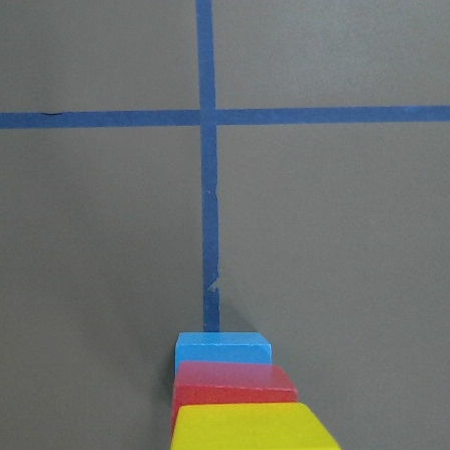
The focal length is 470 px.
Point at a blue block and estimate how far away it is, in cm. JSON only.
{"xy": [251, 347], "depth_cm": 23.1}
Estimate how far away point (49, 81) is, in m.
0.28
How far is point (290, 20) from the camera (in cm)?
28.9
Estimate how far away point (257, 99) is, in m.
0.29
